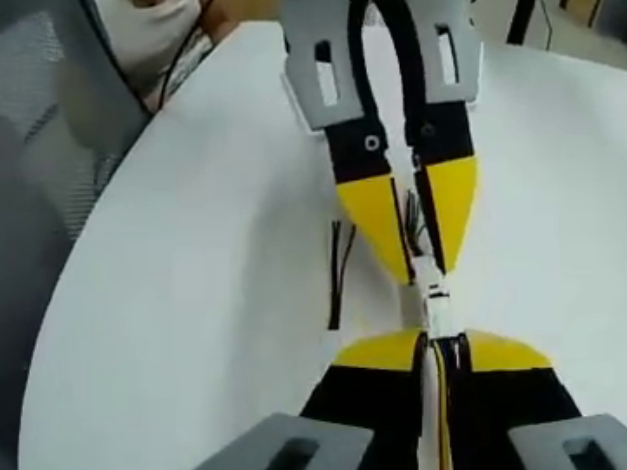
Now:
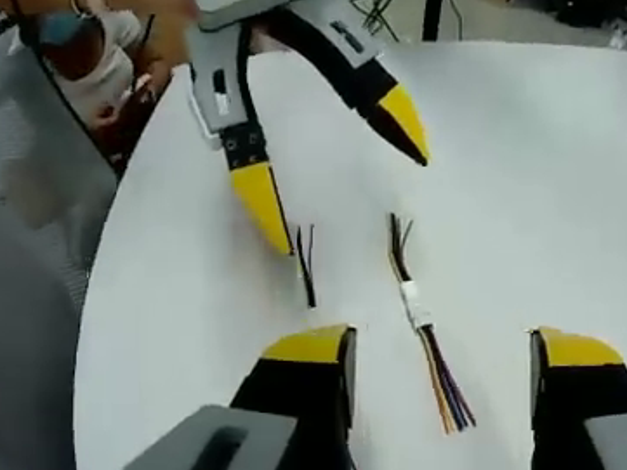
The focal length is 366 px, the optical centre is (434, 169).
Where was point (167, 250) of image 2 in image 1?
[178, 213]
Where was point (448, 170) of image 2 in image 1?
[514, 186]
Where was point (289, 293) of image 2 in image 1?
[307, 299]
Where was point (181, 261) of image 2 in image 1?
[191, 229]
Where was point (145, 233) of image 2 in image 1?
[159, 187]
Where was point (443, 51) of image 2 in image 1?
[528, 58]
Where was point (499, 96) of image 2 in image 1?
[583, 117]
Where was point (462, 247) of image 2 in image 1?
[525, 283]
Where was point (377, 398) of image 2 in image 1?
hidden
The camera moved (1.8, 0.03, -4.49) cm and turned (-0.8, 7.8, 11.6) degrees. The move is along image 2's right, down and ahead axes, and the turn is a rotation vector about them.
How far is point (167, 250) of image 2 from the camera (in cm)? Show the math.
Match in image 1: (178, 213)
Lens distortion: too large to triangulate
Depth by eye ≈ 21.7 cm
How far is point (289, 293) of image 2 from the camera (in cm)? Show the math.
Match in image 1: (307, 299)
Lens distortion: too large to triangulate
Depth by eye ≈ 21.2 cm
